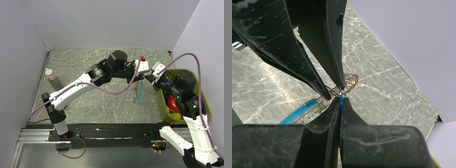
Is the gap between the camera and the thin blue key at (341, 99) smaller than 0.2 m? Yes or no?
yes
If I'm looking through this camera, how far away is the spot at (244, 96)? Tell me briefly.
I'd estimate 0.439 m.
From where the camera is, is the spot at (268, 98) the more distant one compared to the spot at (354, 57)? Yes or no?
no
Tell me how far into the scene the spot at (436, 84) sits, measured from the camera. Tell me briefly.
Depth: 0.660 m.
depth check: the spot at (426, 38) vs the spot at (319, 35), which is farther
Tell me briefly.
The spot at (426, 38), it's more distant.
